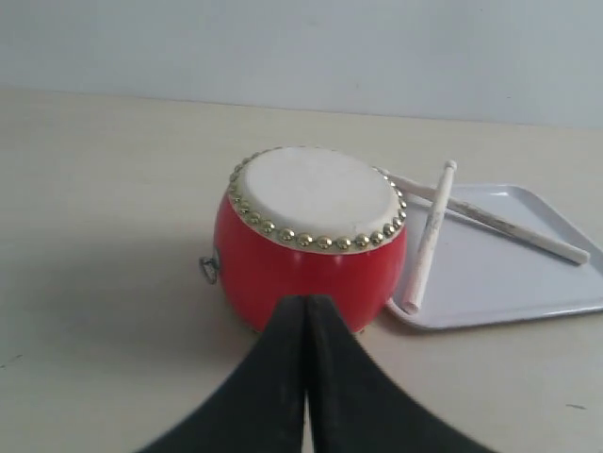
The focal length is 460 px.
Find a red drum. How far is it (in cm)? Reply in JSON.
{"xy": [311, 219], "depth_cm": 28.0}
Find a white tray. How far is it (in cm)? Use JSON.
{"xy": [488, 278], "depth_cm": 42.4}
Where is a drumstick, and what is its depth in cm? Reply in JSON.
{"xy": [417, 282], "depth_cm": 38.4}
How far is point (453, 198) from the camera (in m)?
0.498
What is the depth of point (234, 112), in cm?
65.1
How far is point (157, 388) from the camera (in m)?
0.293
